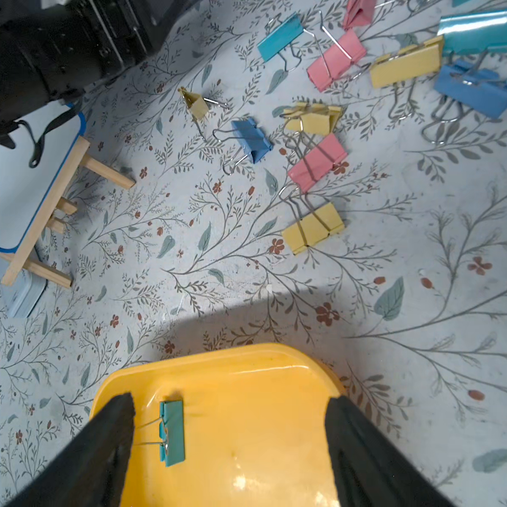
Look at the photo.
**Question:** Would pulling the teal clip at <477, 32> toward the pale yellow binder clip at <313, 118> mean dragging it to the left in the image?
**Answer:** Yes.

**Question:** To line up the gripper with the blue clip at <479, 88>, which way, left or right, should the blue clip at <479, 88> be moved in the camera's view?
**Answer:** Left.

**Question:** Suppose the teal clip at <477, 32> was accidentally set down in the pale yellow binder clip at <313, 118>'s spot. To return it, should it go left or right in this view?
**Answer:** Right.

